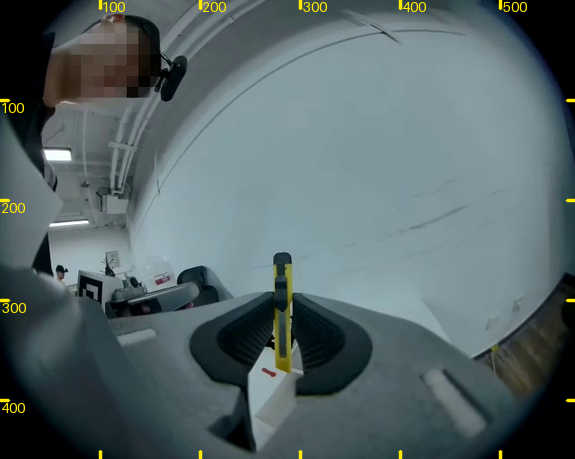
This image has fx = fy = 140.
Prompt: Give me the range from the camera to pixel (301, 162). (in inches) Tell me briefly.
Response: Seen from the camera, pixel (301, 162) lies at a depth of 21.8 inches.

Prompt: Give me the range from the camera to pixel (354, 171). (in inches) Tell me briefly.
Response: The camera sees pixel (354, 171) at a depth of 18.4 inches.

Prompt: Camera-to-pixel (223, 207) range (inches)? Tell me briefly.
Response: Pixel (223, 207) lies at roughly 30.6 inches from the camera.

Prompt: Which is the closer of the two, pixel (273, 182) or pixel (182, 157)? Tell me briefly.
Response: Out of pixel (273, 182) and pixel (182, 157), closest to the camera is pixel (273, 182).

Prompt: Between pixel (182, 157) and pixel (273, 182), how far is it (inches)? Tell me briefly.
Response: The Euclidean distance from pixel (273, 182) to pixel (182, 157) measures 42.7 inches.

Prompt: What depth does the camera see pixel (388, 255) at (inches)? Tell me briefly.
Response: The distance from the camera to pixel (388, 255) is 17.0 inches.

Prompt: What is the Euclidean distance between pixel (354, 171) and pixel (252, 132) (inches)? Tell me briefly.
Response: Measured point to point, pixel (354, 171) and pixel (252, 132) are 22.8 inches apart.

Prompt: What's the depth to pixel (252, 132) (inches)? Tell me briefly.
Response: Pixel (252, 132) lies at roughly 25.7 inches from the camera.

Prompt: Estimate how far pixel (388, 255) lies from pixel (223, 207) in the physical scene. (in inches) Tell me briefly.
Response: The distance of pixel (223, 207) from pixel (388, 255) is about 34.1 inches.

